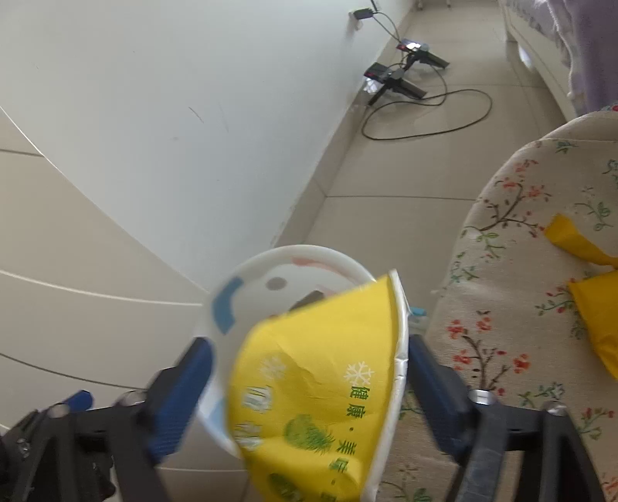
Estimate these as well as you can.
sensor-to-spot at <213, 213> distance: 0.48 meters
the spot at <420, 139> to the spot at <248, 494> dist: 0.99 meters
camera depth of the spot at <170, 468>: 0.28 meters
